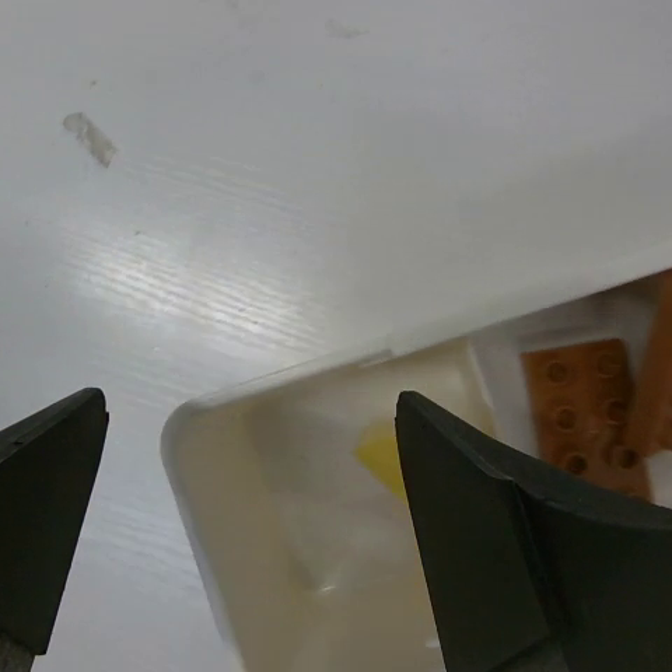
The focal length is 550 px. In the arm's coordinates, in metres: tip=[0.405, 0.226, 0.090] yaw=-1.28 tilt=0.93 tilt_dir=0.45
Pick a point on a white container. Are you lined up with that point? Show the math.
White container: pixel (305, 546)
Spot straight below the gripper: (295, 387)
Error right in the image ≈ 0.004 m
Error up in the image ≈ -0.064 m
Image right, in the arm's axes = (cos(yaw), sin(yaw)) = (cos(-1.28), sin(-1.28)) = (0.287, -0.958)
Image up, in the arm's axes = (-sin(yaw), cos(yaw)) = (0.958, 0.287)
Move = error right × image right + error up × image up = 0.004 × (0.287, -0.958) + (-0.064) × (0.958, 0.287) = (-0.060, -0.022) m
Target = tip + move = (0.405, 0.226) + (-0.060, -0.022) = (0.345, 0.204) m
Distance to move = √((-0.060)² + (-0.022)²) = 0.064 m
Lined up (within 0.02 m)? 0.064 ≥ 0.02, so no
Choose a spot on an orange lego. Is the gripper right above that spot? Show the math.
Orange lego: pixel (580, 384)
Spot straight below the gripper: (295, 387)
Error right in the image ≈ 0.102 m
Error up in the image ≈ 0.002 m
Image right, in the arm's axes = (cos(yaw), sin(yaw)) = (cos(-1.28), sin(-1.28)) = (0.287, -0.958)
Image up, in the arm's axes = (-sin(yaw), cos(yaw)) = (0.958, 0.287)
Move = error right × image right + error up × image up = 0.102 × (0.287, -0.958) + 0.002 × (0.958, 0.287) = (0.031, -0.097) m
Target = tip + move = (0.405, 0.226) + (0.031, -0.097) = (0.436, 0.129) m
Distance to move = √(0.031² + (-0.097)²) = 0.102 m
Lined up (within 0.02 m)? 0.102 ≥ 0.02, so no
